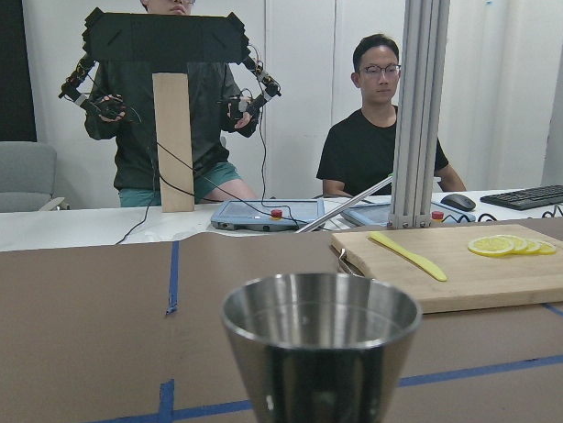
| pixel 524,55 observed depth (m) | 2.4 |
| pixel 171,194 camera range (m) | 1.3 |
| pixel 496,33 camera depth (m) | 2.5 |
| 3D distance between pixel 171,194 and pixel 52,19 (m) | 1.5 |
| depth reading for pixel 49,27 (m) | 2.2 |
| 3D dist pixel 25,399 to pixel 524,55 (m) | 2.8 |
